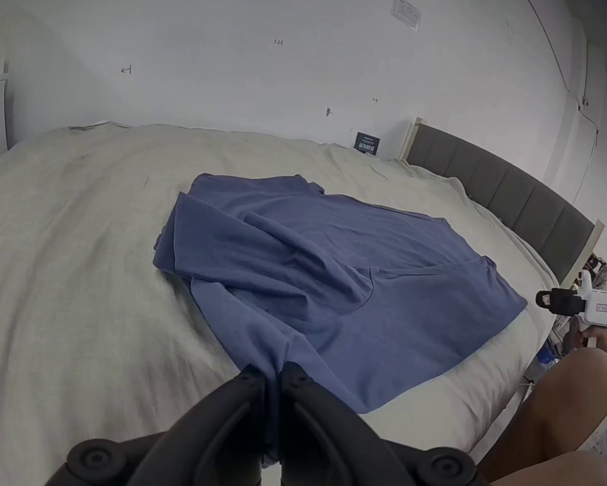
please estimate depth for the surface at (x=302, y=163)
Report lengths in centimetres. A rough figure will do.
67
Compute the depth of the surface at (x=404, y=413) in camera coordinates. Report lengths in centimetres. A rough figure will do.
16
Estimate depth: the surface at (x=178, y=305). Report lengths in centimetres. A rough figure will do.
18
